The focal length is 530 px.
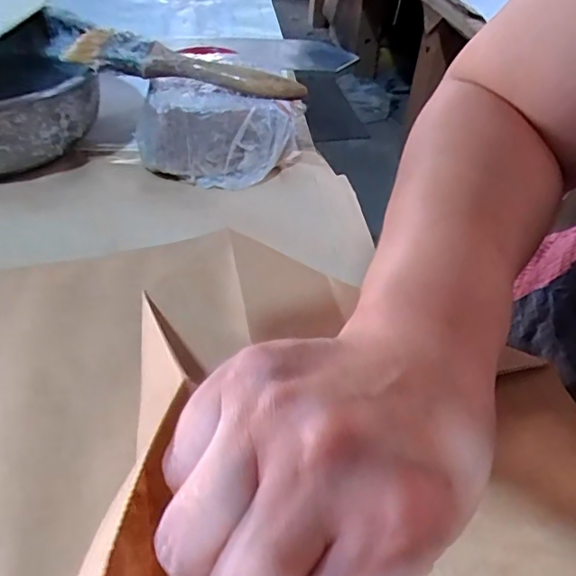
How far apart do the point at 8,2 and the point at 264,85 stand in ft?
1.093

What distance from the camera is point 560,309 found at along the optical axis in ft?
0.995

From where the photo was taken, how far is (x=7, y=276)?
0.313 metres

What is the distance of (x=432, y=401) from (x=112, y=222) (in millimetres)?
299

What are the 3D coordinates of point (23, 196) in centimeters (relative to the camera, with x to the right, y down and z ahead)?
(-19.9, -6.9, 39.4)

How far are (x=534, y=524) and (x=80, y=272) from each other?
261mm

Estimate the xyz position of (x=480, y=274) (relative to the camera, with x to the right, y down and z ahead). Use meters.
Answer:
(0.072, -0.005, 0.197)

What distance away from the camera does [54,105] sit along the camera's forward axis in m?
0.388

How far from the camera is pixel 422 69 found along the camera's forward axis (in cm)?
151.6

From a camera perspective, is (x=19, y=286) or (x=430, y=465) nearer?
(x=430, y=465)

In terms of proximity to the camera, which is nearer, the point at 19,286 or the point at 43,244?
the point at 19,286

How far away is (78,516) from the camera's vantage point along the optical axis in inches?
8.21

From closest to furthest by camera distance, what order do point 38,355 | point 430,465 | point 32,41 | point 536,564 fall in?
point 430,465 < point 536,564 < point 38,355 < point 32,41

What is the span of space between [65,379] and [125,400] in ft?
0.103

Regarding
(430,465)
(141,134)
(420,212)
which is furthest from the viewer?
(141,134)

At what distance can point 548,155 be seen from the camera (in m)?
0.257

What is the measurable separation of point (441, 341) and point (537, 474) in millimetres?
86

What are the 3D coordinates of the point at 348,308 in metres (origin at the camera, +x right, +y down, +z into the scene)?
(0.032, 0.011, 0.274)

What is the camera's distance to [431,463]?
0.125m

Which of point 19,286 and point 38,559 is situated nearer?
point 38,559

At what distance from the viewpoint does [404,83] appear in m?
2.295

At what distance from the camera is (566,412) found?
0.744 feet

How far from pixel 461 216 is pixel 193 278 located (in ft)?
0.465
